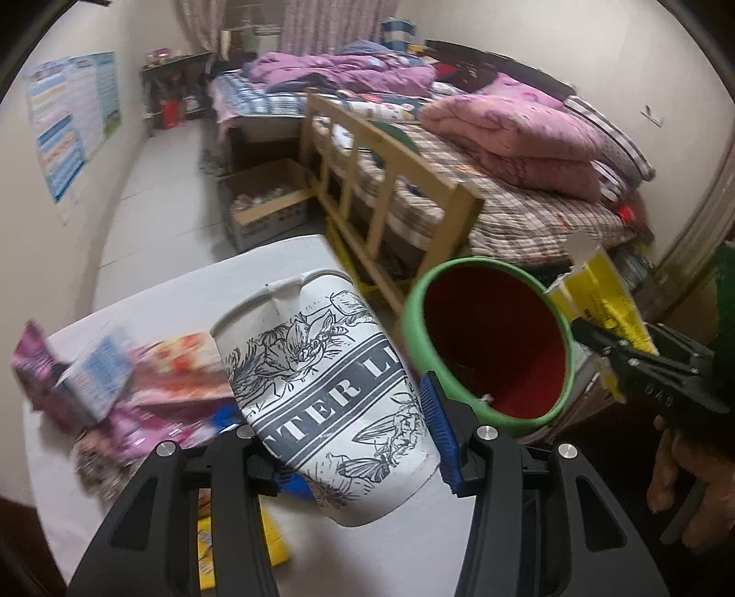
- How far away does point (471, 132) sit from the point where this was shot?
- 79.3 cm
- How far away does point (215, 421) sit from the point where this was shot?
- 18.6 cm
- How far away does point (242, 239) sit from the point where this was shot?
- 89.2 cm
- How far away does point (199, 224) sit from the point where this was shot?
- 103.0 cm
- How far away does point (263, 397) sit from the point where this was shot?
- 7.4 cm
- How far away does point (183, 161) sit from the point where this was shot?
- 137.0 cm
